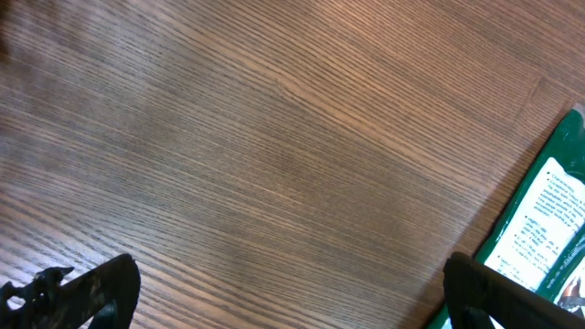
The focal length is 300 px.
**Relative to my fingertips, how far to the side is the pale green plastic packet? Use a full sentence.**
Measured left/right from the fingertips, the pale green plastic packet sits 18 cm right.

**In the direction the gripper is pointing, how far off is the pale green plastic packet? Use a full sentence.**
To be level with the pale green plastic packet, the gripper must still advance 10 cm.

